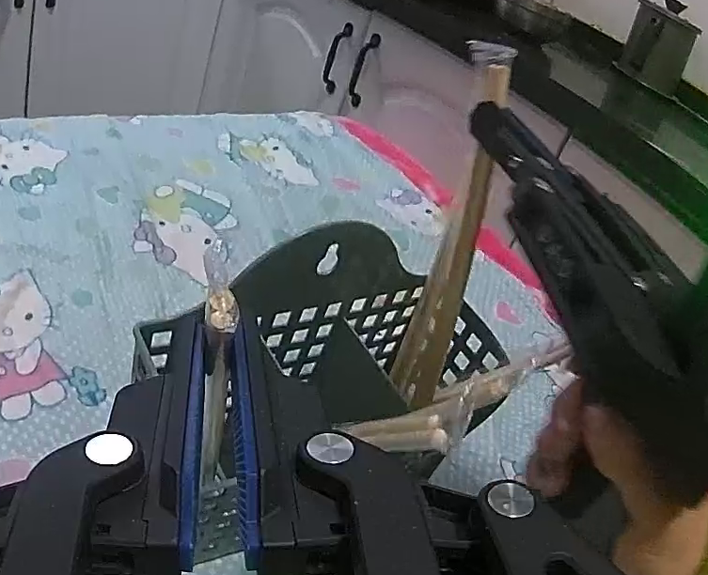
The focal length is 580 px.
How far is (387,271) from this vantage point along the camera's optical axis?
29.4cm

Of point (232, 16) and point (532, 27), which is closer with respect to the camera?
point (532, 27)

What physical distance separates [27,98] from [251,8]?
503mm

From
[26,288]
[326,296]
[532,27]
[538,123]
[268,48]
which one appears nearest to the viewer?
[326,296]

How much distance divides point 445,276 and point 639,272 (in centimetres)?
11.2

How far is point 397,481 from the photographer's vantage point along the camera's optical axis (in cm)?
7.8

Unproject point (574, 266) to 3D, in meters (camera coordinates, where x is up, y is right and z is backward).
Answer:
(0.005, 0.072, -0.179)

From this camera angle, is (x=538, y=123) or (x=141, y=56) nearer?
(x=538, y=123)

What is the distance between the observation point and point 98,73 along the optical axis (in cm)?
105.6

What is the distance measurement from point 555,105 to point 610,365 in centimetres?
55.3

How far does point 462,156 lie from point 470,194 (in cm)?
54.0

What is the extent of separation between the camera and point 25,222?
1.318ft

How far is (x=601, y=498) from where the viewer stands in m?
0.206

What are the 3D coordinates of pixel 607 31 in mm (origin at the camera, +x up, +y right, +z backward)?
(511, 580, -1084)

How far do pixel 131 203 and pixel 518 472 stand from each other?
15.05 inches

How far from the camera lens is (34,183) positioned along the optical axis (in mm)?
440

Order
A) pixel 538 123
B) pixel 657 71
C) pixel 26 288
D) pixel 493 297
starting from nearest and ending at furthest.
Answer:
pixel 26 288, pixel 493 297, pixel 538 123, pixel 657 71

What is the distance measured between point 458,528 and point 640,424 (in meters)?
0.123

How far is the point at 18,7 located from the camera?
2.782 ft

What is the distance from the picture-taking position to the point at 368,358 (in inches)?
11.25

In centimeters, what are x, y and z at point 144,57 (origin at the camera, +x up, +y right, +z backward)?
(48.5, -43.2, -109.7)

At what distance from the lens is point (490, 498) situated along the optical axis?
0.246 feet

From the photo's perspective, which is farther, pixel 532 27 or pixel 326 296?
pixel 532 27
